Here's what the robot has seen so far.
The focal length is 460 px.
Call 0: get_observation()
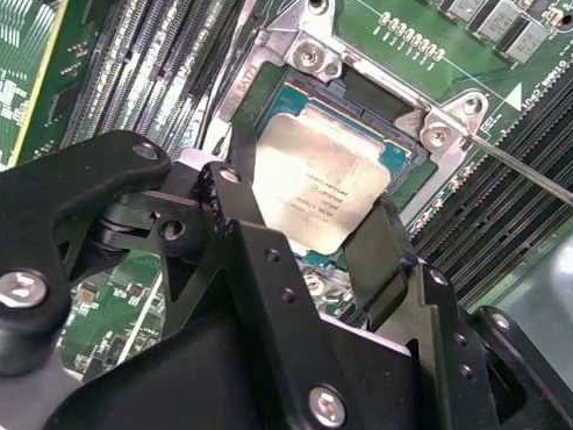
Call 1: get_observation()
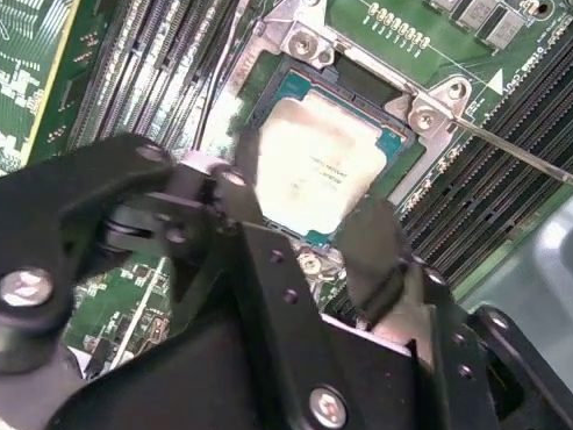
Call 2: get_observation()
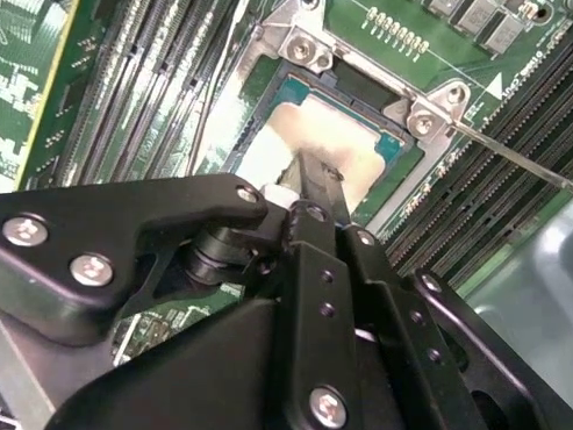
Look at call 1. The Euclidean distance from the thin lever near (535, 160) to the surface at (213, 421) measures one hundred forty-one millimetres.
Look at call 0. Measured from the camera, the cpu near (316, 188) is one hundred forty-four millimetres away.
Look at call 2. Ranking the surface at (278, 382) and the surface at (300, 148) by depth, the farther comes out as the surface at (300, 148).
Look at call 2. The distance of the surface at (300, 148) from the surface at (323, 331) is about eighty-nine millimetres.
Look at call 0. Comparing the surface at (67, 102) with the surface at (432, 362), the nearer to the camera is the surface at (432, 362).
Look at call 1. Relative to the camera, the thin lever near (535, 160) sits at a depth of one hundred fifty-seven millimetres.
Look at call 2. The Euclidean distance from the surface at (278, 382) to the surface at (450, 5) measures one hundred eighteen millimetres.
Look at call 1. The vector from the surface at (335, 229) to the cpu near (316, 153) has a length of thirty-three millimetres.
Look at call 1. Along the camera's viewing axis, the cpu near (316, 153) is one hundred fifty-seven millimetres out.
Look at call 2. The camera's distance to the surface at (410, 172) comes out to one hundred sixty-six millimetres.
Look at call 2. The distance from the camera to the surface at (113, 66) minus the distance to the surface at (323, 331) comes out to seventy-one millimetres.
